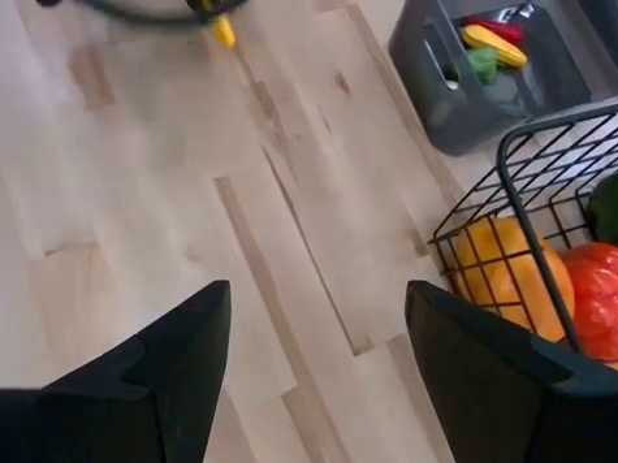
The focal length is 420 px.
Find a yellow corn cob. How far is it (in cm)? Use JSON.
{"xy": [478, 37], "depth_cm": 35.9}
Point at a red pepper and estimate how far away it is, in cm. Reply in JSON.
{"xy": [509, 31], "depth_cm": 37.0}
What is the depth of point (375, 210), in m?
0.33
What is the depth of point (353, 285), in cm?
30.8
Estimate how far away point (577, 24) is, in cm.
39.1
